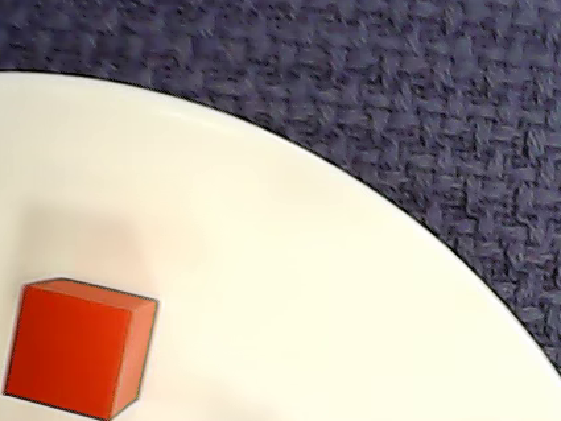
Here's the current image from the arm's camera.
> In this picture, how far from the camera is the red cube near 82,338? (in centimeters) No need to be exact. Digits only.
13
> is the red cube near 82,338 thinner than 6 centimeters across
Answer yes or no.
Yes
